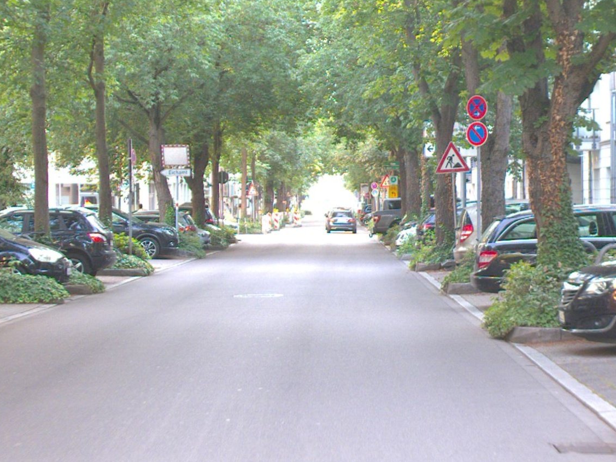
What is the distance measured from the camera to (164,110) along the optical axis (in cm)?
6146

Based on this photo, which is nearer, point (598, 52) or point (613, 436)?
point (613, 436)

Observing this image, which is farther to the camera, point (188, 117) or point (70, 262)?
point (188, 117)

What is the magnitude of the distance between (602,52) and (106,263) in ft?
68.6

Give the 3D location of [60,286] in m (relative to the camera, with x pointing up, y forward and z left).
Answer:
(-0.91, 31.44, 4.14)

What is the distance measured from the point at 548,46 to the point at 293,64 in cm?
4582

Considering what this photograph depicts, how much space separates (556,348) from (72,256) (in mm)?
15092

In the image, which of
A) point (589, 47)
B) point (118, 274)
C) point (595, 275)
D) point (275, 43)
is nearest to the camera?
point (595, 275)

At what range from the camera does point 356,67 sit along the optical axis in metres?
58.3

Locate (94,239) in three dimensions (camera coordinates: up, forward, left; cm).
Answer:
(-19, 4043, 459)

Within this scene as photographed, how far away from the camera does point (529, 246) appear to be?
27.1 meters

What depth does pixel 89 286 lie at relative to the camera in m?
35.1

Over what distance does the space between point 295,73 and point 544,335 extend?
136 feet

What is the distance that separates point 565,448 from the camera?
1198 centimetres

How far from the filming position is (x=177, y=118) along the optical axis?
2439 inches

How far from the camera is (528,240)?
88.8 ft

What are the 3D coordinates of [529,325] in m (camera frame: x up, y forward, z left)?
(-1.03, 20.64, -2.44)

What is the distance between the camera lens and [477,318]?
25.2m

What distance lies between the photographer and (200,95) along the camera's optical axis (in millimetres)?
61614

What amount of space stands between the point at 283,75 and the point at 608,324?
43.5 metres

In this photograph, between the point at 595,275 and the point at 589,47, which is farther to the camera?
the point at 589,47

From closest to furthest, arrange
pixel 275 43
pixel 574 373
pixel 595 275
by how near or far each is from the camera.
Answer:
pixel 574 373 → pixel 595 275 → pixel 275 43

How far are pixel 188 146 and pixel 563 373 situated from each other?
45.2m
